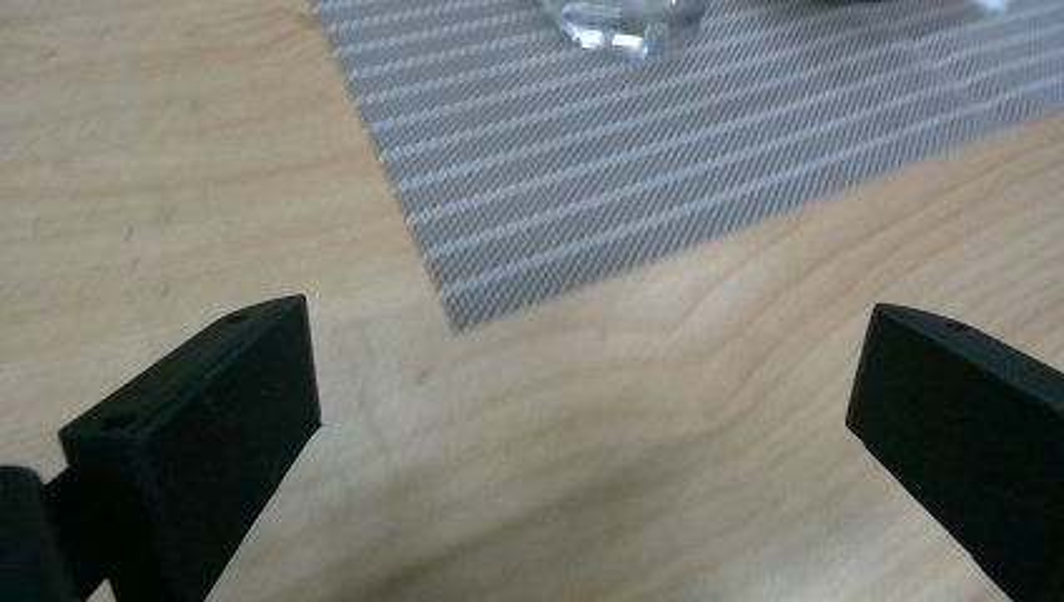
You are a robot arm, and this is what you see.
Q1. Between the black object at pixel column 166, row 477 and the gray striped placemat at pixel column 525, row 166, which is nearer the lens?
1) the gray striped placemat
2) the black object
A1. 2)

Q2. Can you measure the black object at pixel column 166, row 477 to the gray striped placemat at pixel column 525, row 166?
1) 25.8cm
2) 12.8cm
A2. 2)

